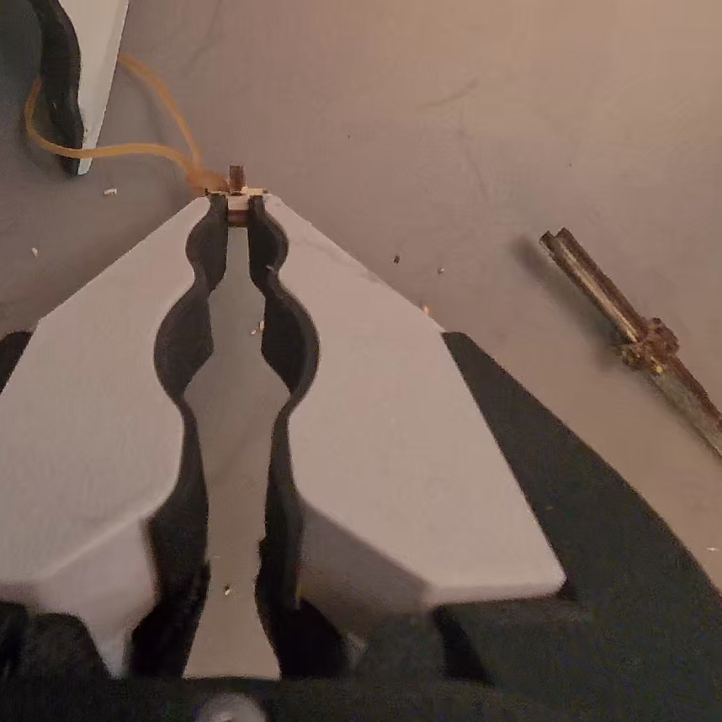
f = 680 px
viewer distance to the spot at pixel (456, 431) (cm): 8.5
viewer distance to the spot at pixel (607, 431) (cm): 20.6
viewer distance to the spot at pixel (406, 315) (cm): 10.2
